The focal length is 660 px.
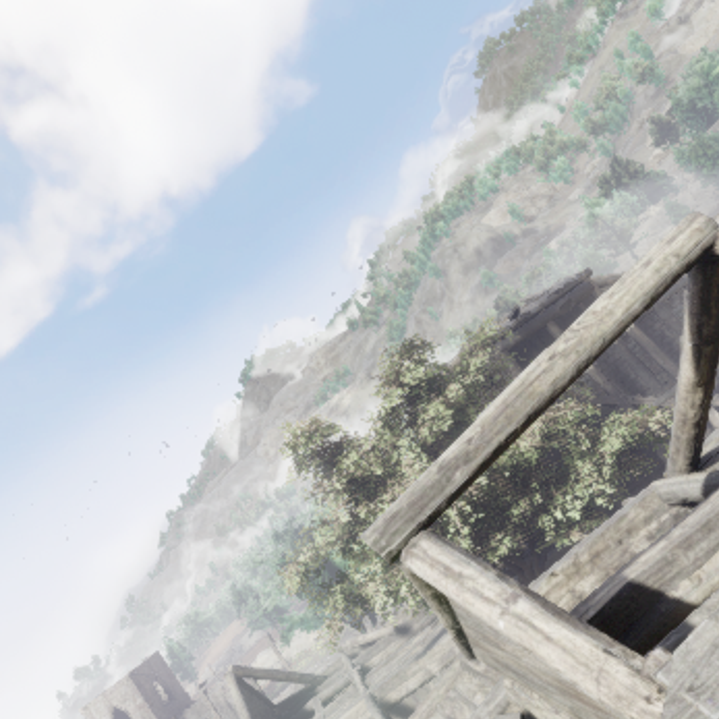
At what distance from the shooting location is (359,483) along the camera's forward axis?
61.9 feet

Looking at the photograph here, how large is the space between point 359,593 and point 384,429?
5.65 meters

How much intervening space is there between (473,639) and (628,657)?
14.0 ft

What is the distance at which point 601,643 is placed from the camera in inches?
198

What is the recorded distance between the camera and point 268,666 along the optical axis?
72314mm

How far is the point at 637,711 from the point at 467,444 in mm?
3141

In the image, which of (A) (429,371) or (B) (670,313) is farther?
(B) (670,313)

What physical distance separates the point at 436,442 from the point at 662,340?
13.9m

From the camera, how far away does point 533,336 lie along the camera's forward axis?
96.1ft

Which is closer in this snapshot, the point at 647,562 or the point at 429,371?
the point at 647,562

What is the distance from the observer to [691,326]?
900cm

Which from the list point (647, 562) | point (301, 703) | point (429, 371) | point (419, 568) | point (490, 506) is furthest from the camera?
point (301, 703)

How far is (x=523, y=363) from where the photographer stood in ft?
95.6

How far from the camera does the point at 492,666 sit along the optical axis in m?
9.40

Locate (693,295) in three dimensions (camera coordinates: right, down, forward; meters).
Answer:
(3.86, -0.70, 8.61)

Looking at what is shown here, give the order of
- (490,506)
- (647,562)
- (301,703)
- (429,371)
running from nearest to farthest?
1. (647,562)
2. (490,506)
3. (429,371)
4. (301,703)

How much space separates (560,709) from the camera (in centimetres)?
731

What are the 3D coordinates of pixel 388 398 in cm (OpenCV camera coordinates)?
(72, 126, 1983)

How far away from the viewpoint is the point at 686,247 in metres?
7.79

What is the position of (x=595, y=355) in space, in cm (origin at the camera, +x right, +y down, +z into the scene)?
(245, 1, 755)

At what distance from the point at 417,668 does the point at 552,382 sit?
1968cm

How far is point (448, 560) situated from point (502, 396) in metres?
1.96

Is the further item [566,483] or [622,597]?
[566,483]
